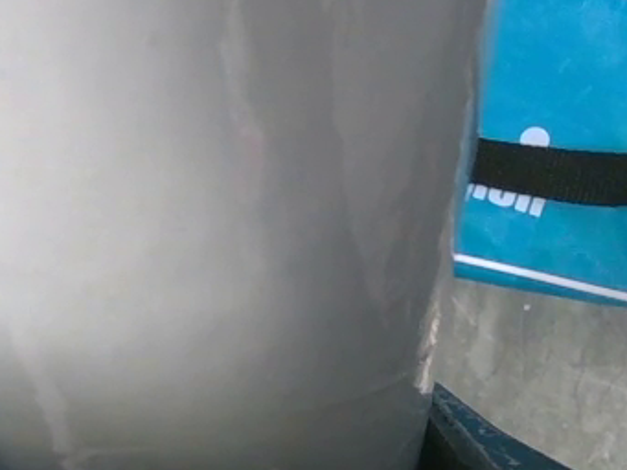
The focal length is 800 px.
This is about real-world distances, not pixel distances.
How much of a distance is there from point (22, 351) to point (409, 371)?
0.045 meters

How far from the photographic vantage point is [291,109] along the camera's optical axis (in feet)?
0.206

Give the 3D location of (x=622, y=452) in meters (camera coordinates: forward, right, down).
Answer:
(0.300, 0.116, 0.082)

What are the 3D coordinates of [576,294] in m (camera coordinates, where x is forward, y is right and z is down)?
(0.293, 0.095, 0.022)

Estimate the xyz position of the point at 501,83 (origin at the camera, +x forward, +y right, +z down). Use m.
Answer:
(0.307, 0.070, -0.056)

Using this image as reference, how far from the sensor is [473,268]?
0.303 meters

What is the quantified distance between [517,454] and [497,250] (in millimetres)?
203

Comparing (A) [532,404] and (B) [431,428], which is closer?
(B) [431,428]

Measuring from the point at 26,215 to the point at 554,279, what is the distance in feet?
0.846

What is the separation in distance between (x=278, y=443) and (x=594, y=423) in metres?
0.252

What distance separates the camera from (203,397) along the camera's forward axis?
0.075 meters

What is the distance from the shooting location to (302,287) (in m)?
0.072

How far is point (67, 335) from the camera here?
0.069 metres

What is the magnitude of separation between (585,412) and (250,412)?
0.256 meters

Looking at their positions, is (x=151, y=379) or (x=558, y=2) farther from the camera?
(x=558, y=2)

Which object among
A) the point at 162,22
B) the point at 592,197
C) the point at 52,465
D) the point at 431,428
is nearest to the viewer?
the point at 162,22

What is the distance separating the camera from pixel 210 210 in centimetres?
6.4

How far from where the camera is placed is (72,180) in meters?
0.060

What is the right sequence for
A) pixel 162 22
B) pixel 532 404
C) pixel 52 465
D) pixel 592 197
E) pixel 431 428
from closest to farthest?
1. pixel 162 22
2. pixel 52 465
3. pixel 431 428
4. pixel 592 197
5. pixel 532 404

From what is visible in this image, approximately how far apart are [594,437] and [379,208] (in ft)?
0.860

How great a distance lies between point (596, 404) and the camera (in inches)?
11.94

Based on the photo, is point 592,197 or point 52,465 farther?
point 592,197

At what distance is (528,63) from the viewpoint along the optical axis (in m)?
0.305
